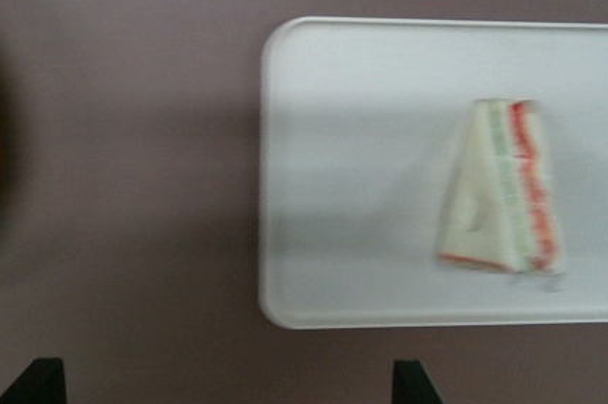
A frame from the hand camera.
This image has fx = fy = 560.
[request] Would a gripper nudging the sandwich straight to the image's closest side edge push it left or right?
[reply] right
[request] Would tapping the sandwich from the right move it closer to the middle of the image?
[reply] yes
